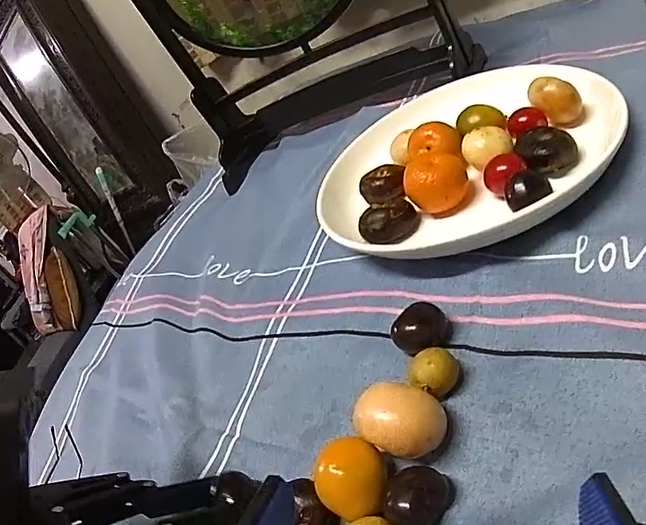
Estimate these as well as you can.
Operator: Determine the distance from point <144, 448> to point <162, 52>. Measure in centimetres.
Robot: 153.6 cm.
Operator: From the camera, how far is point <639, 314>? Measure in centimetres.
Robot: 20.5 cm.
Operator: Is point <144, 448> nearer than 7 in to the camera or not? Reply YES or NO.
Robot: NO.
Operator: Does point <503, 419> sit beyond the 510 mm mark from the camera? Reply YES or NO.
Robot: NO.
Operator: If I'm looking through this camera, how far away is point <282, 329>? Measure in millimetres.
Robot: 371 mm.
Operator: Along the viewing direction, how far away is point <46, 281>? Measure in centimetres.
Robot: 192.3 cm.
